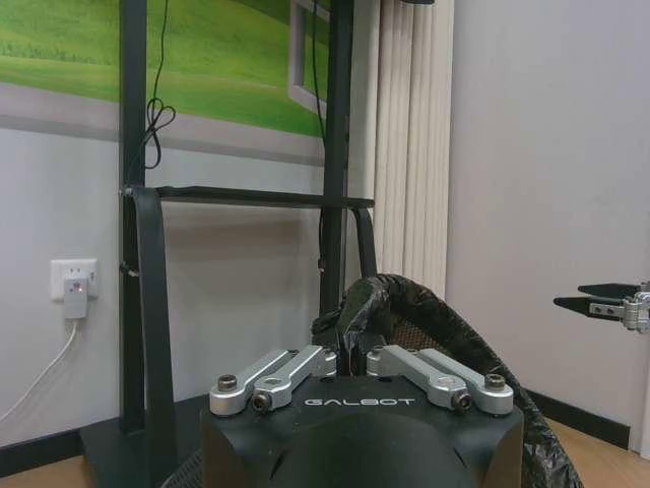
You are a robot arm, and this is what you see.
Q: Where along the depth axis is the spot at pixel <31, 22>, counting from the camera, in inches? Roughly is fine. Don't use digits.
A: Thirty inches.
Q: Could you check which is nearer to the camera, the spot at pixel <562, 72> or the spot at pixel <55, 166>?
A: The spot at pixel <55, 166>.
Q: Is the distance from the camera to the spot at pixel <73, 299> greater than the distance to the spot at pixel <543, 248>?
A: Nope.
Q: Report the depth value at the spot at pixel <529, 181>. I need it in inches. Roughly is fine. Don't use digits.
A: Forty-six inches.
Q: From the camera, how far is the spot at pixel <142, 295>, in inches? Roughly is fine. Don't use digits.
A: Twenty-six inches.
